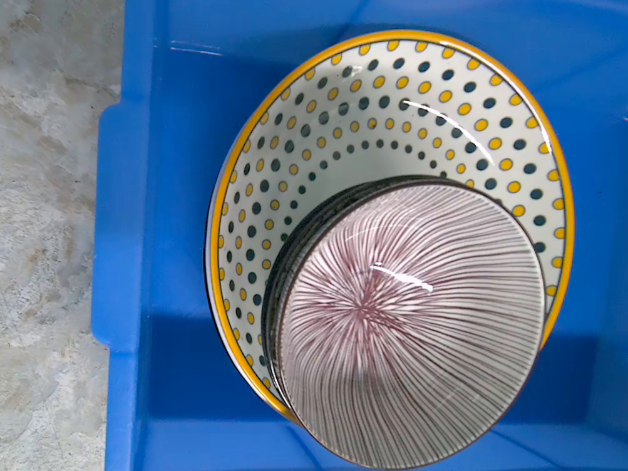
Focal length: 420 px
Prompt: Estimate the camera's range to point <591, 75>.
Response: 30.5 centimeters

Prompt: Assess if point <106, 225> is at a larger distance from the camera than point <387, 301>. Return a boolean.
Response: false

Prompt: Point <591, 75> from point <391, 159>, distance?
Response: 12.9 centimeters

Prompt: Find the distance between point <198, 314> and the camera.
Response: 25.5 centimeters

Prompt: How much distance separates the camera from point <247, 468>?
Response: 20.1 centimeters

